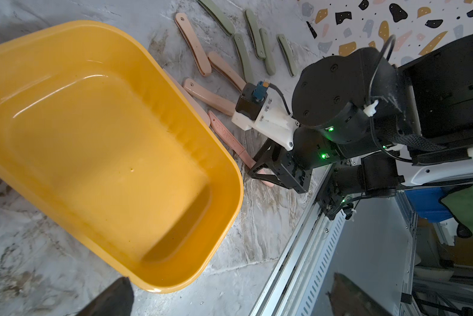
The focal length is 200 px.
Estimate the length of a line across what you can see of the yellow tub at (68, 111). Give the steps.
Actual size ~ 16.3 cm
Edges: (44, 212), (160, 68)
Size in the image = sqrt((160 - 44)**2 + (212 - 68)**2) = 185 px
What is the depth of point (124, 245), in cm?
22.5
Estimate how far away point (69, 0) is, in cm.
24.0
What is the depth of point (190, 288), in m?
0.265
